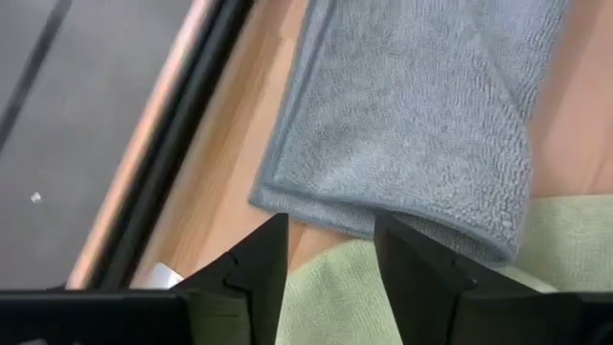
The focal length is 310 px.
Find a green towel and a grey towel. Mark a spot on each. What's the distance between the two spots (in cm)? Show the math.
Green towel: pixel (335, 311), depth ~ 17.9 cm
Grey towel: pixel (398, 142), depth ~ 18.4 cm
Difference in the image plane ~ 10.6 cm
Depth difference = 18.4 - 17.9 = 0.5 cm
Straight-line distance = sqrt(difference in the image plane**2 + depth difference**2) = sqrt(10.6**2 + 0.5**2) = 10.6 cm
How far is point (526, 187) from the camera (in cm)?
15.3
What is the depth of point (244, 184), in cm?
20.2
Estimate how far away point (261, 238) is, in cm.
8.3
